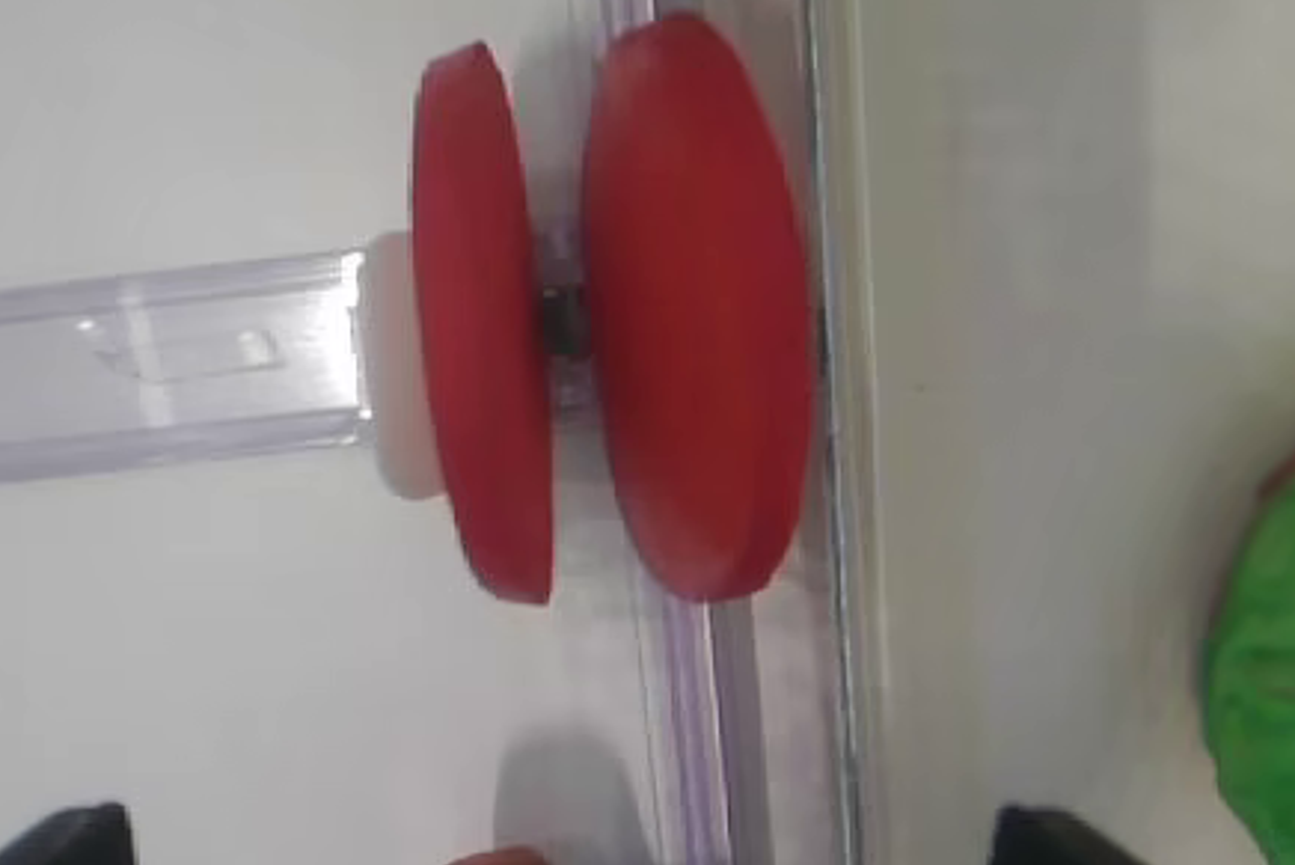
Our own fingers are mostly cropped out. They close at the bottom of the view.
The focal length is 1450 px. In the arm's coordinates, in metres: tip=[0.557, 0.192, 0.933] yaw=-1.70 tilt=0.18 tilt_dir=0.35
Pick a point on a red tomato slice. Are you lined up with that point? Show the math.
Red tomato slice: pixel (488, 370)
Going straight down, the gripper lands at: (611, 501)
Offset right in the image ≈ -0.013 m
Offset up in the image ≈ 0.034 m
Image right, in the arm's axes = (cos(yaw), sin(yaw)) = (cos(-1.70), sin(-1.70)) = (-0.129, -0.992)
Image up, in the arm's axes = (-sin(yaw), cos(yaw)) = (0.992, -0.129)
Move = offset right × image right + offset up × image up = -0.013 × (-0.129, -0.992) + 0.034 × (0.992, -0.129) = (0.035, 0.009) m
Target = tip + move = (0.557, 0.192) + (0.035, 0.009) = (0.592, 0.201) m
Length of the move = √(0.035² + 0.009²) = 0.036 m
Lined up (within 0.02 m)? 0.036 ≥ 0.02, so no
